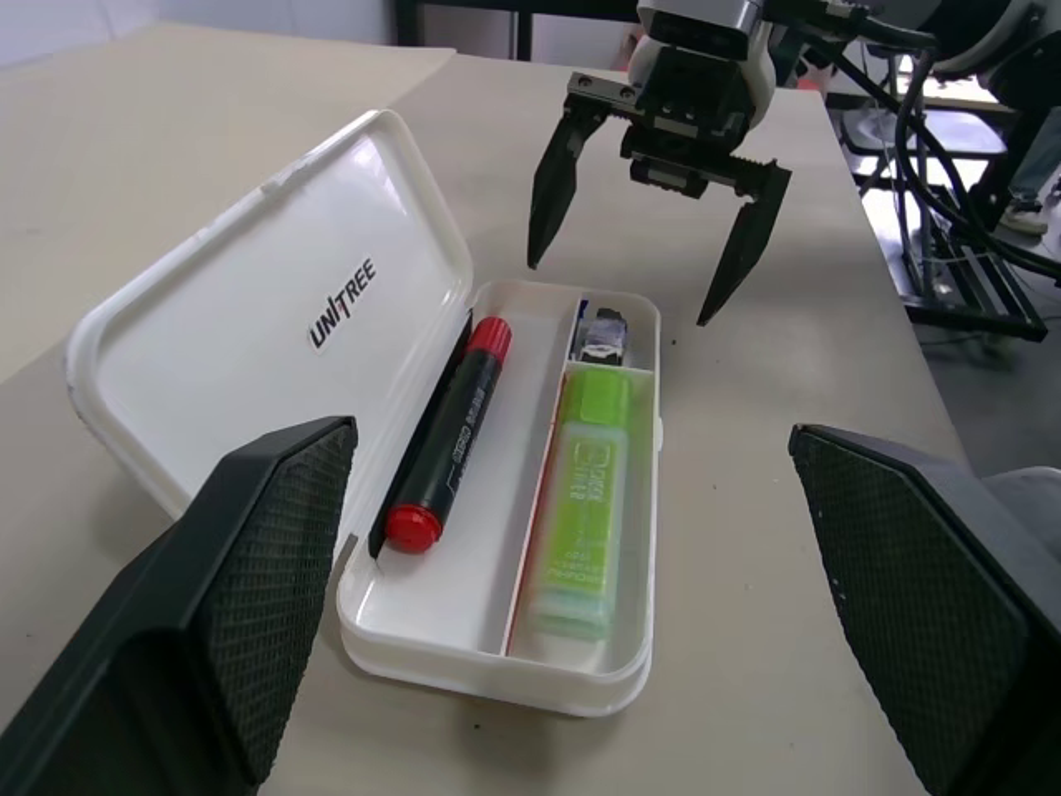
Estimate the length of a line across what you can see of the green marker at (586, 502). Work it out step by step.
Real size ≈ 2.4 cm
Edge pixels: (546, 498), (622, 506)
Size in the image = √((622 - 546)² + (506 - 498)²) = 76 px
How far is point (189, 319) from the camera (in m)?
0.156
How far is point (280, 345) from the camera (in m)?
0.183
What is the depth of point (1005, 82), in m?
0.320
